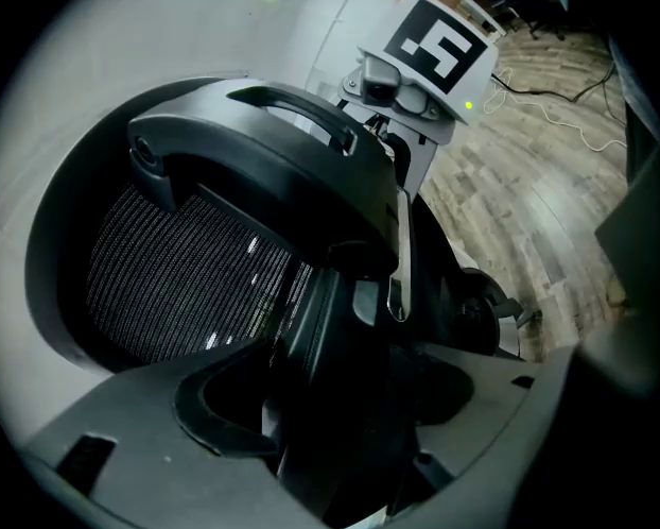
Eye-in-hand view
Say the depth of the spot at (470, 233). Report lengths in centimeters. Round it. 118
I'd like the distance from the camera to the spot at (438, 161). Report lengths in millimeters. 1813
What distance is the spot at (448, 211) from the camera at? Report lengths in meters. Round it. 1.51
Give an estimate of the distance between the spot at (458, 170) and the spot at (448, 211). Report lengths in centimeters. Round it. 58
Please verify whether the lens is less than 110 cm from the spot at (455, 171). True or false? False.
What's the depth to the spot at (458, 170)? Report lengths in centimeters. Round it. 144
